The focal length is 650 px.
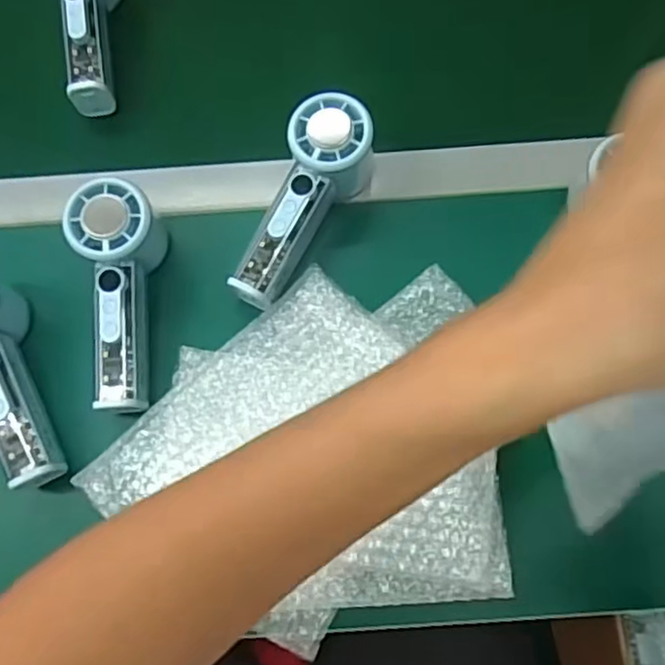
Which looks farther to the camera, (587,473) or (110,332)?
(110,332)

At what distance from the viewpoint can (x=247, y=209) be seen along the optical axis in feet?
1.65

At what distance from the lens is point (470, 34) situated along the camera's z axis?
82.2cm

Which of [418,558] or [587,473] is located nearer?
[587,473]

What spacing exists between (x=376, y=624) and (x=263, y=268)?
0.793 feet

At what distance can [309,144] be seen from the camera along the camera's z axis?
17.48 inches

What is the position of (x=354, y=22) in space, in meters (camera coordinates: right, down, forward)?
(0.028, -0.392, 0.823)

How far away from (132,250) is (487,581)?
12.12 inches

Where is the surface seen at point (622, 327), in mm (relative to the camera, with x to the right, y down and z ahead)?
(69, -1, 154)

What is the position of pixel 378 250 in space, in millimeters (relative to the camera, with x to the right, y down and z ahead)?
(36, -65, 511)

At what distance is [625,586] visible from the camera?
0.41 metres

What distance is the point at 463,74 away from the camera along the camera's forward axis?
84.5cm

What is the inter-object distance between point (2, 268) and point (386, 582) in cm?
35.5

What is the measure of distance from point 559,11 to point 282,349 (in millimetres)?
601

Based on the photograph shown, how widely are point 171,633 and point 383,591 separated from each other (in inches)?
8.42

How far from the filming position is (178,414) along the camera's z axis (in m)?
0.42

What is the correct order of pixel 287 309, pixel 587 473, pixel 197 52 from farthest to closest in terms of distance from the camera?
pixel 197 52 → pixel 287 309 → pixel 587 473

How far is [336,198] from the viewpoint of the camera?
1.599 ft

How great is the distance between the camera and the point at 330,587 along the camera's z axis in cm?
40.5

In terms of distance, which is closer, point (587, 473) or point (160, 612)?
point (160, 612)

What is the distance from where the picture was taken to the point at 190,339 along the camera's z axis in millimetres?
470

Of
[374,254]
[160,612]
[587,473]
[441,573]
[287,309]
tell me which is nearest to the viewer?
[160,612]

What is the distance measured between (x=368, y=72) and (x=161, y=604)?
2.559 ft
